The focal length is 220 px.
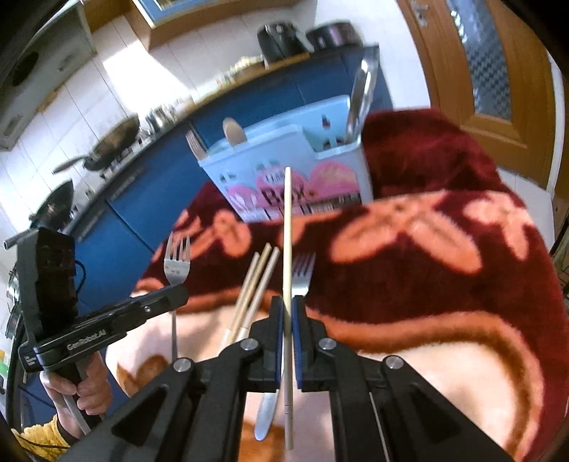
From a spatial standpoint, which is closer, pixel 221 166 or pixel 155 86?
pixel 221 166

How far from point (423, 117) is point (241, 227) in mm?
388

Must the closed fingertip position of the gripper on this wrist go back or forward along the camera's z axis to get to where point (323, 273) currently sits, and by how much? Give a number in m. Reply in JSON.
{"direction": "forward", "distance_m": 0.059}

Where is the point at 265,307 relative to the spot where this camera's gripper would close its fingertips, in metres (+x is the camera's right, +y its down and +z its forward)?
(-0.019, 0.018, 0.061)

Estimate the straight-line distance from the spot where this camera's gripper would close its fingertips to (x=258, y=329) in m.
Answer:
0.040

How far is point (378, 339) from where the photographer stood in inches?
5.10

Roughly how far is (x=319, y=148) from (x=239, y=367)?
0.252 m

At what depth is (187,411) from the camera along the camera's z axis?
0.164 feet

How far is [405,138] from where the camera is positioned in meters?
0.274

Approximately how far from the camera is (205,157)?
25.5 centimetres

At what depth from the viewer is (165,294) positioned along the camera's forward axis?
155 millimetres

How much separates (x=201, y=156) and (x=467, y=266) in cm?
30.8

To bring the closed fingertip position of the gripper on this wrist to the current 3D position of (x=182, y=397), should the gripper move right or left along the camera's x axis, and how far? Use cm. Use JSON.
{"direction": "left", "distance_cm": 3.3}

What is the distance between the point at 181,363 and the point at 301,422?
0.335ft

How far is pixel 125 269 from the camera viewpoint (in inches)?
25.10

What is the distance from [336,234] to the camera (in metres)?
0.212

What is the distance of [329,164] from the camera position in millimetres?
202

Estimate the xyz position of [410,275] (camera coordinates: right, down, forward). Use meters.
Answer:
(0.097, 0.022, 0.149)

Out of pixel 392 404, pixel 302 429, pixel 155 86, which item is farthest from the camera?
pixel 155 86

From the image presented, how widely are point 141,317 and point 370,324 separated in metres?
0.170

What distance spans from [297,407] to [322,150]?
268 millimetres

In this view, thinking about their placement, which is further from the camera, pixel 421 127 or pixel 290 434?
pixel 421 127

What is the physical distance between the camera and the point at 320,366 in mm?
70

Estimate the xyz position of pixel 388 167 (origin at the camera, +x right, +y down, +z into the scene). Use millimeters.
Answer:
(138, -106, 254)

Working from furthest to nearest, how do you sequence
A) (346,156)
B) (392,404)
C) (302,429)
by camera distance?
(346,156), (302,429), (392,404)

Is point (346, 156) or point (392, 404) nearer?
point (392, 404)

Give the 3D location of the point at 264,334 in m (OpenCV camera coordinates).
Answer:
(-0.009, 0.037, 0.087)
